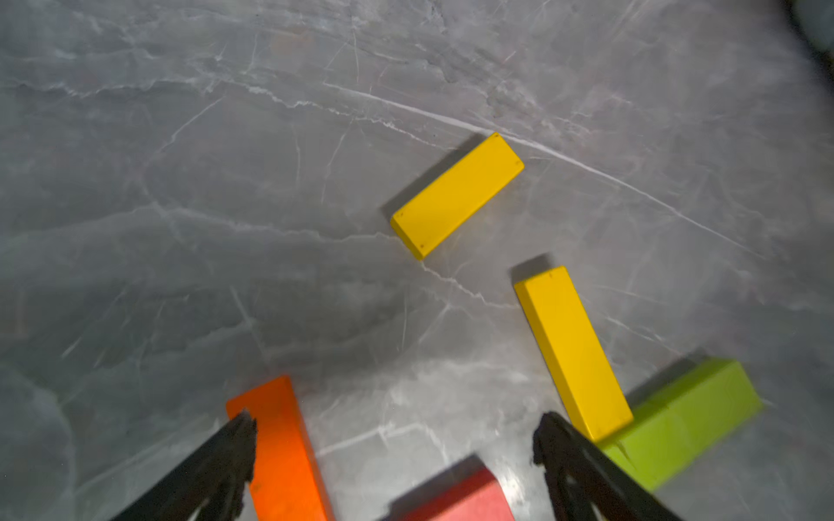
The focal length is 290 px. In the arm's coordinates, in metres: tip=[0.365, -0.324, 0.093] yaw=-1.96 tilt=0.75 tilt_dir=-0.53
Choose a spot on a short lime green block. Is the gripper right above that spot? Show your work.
Short lime green block: at (710, 400)
Where the gripper would land: (385, 393)
Error right in the picture ~ 0.196 m
Error up in the picture ~ -0.005 m
Picture right, in the arm's axes = (cos(yaw), sin(yaw)) = (cos(-1.96), sin(-1.96)) = (-0.379, -0.925)
Picture up, in the arm's axes = (-sin(yaw), cos(yaw)) = (0.925, -0.379)
Move = error right * picture right + error up * picture up = 0.196 * (-0.379, -0.925) + (-0.005) * (0.925, -0.379) = (-0.079, -0.179) m
New position = tip + move = (0.365, -0.324) + (-0.079, -0.179) = (0.286, -0.503) m
Distance to move = sqrt((-0.079)**2 + (-0.179)**2) = 0.196 m
Lined up (within 0.02 m)? 0.196 >= 0.02, so no
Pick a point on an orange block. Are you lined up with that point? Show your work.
Orange block: at (285, 487)
Where the gripper would land: (385, 393)
Error right in the picture ~ -0.048 m
Error up in the picture ~ -0.037 m
Picture right, in the arm's axes = (cos(yaw), sin(yaw)) = (cos(-1.96), sin(-1.96)) = (-0.379, -0.925)
Picture up, in the arm's axes = (-sin(yaw), cos(yaw)) = (0.925, -0.379)
Move = error right * picture right + error up * picture up = -0.048 * (-0.379, -0.925) + (-0.037) * (0.925, -0.379) = (-0.016, 0.058) m
New position = tip + move = (0.365, -0.324) + (-0.016, 0.058) = (0.349, -0.266) m
Distance to move = sqrt((-0.016)**2 + 0.058**2) = 0.060 m
Lined up (within 0.02 m)? 0.060 >= 0.02, so no
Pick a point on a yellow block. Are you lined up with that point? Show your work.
Yellow block: at (461, 190)
Where the gripper would land: (385, 393)
Error right in the picture ~ 0.044 m
Error up in the picture ~ 0.112 m
Picture right, in the arm's axes = (cos(yaw), sin(yaw)) = (cos(-1.96), sin(-1.96)) = (-0.379, -0.925)
Picture up, in the arm's axes = (-sin(yaw), cos(yaw)) = (0.925, -0.379)
Move = error right * picture right + error up * picture up = 0.044 * (-0.379, -0.925) + 0.112 * (0.925, -0.379) = (0.087, -0.083) m
New position = tip + move = (0.365, -0.324) + (0.087, -0.083) = (0.452, -0.407) m
Distance to move = sqrt(0.087**2 + (-0.083)**2) = 0.120 m
Lined up (within 0.02 m)? 0.120 >= 0.02, so no
